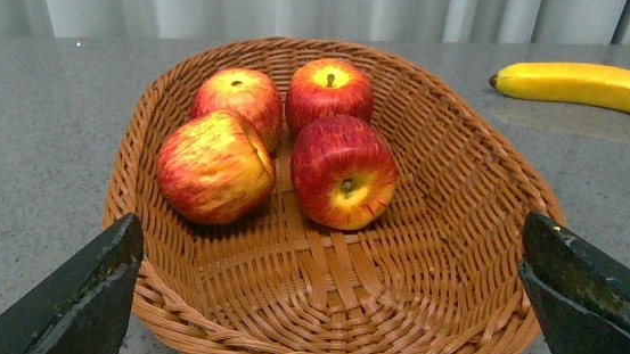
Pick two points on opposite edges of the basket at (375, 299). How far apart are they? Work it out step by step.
Physical size ≈ 23.1 cm
Edges: (105, 213), (562, 213)
Apparent size = 562 - 105 = 457 px
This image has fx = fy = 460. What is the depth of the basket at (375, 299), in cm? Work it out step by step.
Depth = focal length * physical size / apparent size = 460 * 23.1 / 457 = 23.3 cm
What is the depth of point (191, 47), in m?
0.601
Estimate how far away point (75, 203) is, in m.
0.326
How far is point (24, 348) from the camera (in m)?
0.062
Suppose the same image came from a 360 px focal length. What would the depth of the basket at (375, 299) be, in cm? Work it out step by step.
Depth = focal length * physical size / apparent size = 360 * 23.1 / 457 = 18.2 cm
